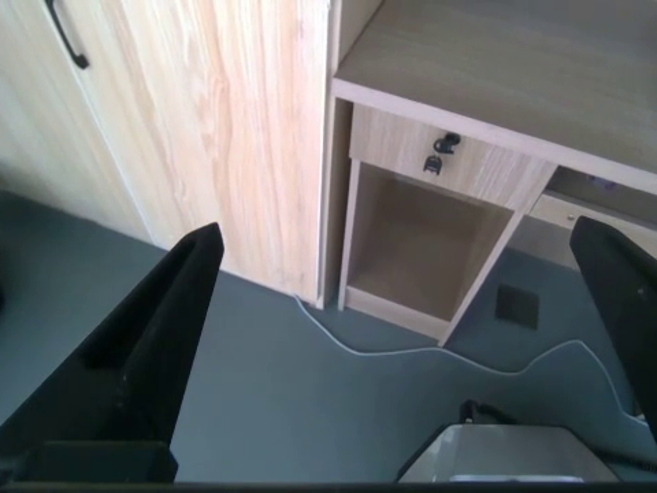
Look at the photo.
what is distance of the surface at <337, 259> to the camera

Close to 104.5 cm.

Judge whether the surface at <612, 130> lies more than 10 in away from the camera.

Yes

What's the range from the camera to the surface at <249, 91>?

Close to 68.7 cm.

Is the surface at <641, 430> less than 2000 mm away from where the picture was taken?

Yes

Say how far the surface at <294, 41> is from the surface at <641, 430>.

Looks like 116.6 cm.

